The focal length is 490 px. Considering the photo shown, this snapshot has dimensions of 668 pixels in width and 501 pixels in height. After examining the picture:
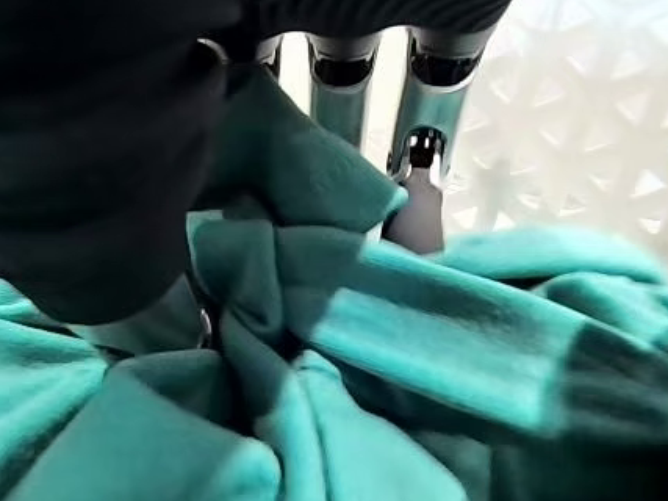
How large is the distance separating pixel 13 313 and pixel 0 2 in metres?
0.069

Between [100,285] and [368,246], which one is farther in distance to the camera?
[368,246]

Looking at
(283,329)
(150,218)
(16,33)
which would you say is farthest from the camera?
(283,329)

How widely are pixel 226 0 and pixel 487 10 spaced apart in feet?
0.164

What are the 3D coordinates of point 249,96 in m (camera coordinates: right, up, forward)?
(-0.017, 0.031, 0.101)

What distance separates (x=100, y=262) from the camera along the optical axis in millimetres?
70

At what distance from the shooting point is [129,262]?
7.4cm

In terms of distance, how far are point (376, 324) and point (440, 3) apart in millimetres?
55

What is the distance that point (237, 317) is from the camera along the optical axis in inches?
3.77

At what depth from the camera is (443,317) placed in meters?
0.094

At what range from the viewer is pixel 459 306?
0.094 m

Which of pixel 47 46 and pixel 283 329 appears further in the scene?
pixel 283 329

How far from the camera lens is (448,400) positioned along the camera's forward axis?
0.089 m

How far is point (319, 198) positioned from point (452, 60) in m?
0.037

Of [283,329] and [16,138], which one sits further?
[283,329]

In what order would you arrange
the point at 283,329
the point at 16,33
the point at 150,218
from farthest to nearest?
the point at 283,329
the point at 150,218
the point at 16,33

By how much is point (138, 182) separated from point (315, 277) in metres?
0.046

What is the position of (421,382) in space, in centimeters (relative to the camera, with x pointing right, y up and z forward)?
(1.6, -2.4, 9.0)

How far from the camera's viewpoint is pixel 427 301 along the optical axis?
96 millimetres

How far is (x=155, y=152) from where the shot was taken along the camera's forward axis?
61mm

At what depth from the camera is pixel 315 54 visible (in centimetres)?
10.4

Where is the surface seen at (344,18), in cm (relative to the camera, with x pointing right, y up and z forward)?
(0.1, 3.5, 8.0)
